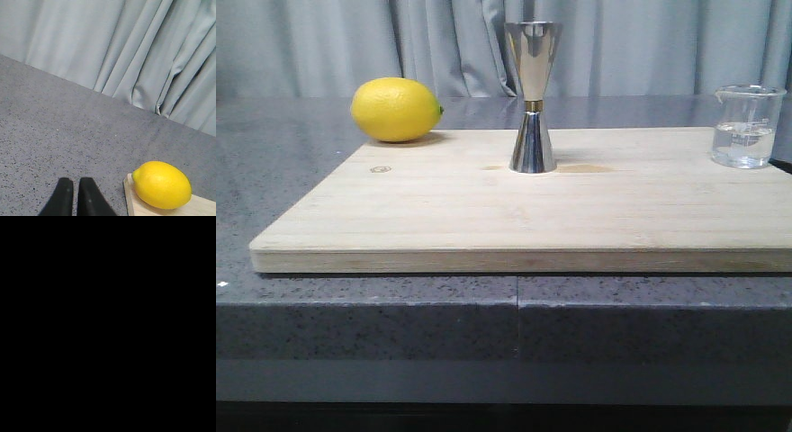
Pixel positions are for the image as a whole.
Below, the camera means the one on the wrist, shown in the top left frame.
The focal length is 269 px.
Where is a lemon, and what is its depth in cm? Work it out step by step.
Location: (162, 185)
Edges: (134, 185), (190, 185)
Apparent size = 190 − 134 = 56 px
True size ≈ 7.9 cm
Distance from the camera = focal length × true size / apparent size = 269 × 7.9 / 56 = 37.9 cm
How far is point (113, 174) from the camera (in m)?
0.461
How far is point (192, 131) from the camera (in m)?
0.763
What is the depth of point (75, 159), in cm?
45.6
